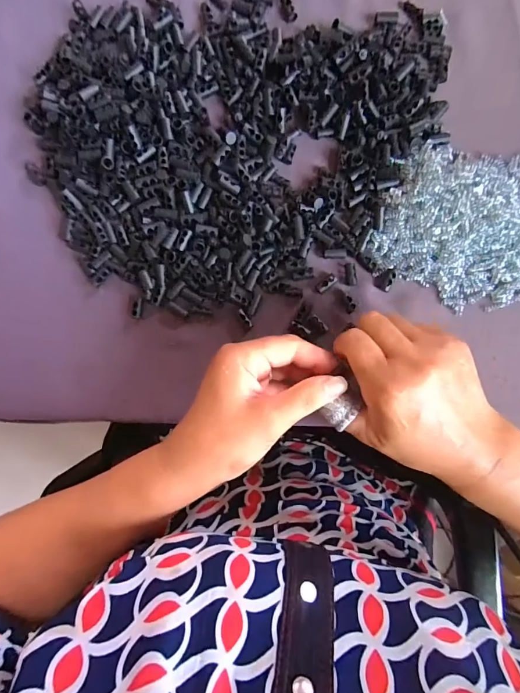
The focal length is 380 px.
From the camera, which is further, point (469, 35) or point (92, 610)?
point (469, 35)

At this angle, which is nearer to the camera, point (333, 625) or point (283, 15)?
point (333, 625)

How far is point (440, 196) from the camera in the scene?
0.296 metres

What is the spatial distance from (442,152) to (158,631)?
373mm

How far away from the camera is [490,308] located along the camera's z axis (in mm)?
311

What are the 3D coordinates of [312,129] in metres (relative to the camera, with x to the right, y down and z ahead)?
(0.044, -0.177, 0.315)

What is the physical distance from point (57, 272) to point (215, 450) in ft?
0.718

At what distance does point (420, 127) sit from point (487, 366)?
0.201 meters

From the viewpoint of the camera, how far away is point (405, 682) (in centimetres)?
18.6

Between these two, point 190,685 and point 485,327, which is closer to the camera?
point 190,685

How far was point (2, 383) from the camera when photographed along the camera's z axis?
34.0 cm

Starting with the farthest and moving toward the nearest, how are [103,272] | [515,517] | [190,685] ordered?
1. [103,272]
2. [515,517]
3. [190,685]

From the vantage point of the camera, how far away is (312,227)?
0.313 m

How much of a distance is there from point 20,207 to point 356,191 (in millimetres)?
284

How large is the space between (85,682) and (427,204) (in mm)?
359

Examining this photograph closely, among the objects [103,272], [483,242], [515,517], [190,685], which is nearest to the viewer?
[190,685]

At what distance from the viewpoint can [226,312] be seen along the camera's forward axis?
12.77 inches

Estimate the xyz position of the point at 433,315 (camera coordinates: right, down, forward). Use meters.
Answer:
(0.145, -0.026, 0.314)

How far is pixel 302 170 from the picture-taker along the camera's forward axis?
324mm

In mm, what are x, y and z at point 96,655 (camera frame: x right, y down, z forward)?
(-79, 150, 185)

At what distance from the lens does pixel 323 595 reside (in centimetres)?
21.6

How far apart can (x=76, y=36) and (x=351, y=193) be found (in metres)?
0.268

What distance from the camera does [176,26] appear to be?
32.8 centimetres
